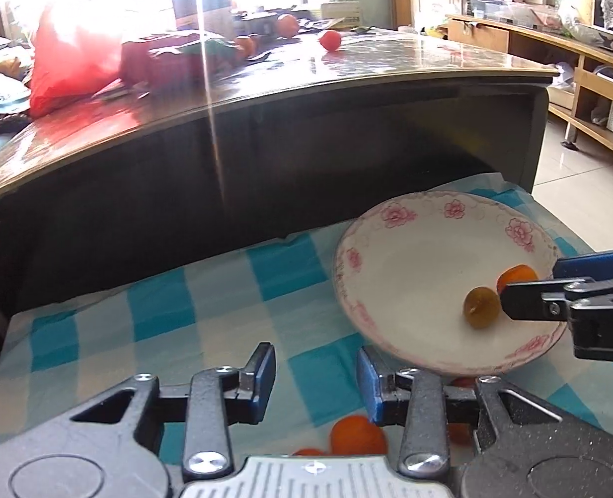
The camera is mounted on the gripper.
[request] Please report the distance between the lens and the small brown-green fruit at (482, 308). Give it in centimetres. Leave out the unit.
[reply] 22.7
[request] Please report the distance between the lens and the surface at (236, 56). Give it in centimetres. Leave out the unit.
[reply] 30.0
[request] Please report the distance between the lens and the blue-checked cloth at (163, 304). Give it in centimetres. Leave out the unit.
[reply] 28.6
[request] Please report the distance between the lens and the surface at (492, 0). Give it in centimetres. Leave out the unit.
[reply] 113.3
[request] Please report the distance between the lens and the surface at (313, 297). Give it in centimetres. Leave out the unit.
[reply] 28.6
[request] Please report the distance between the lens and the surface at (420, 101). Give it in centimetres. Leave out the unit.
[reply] 28.3
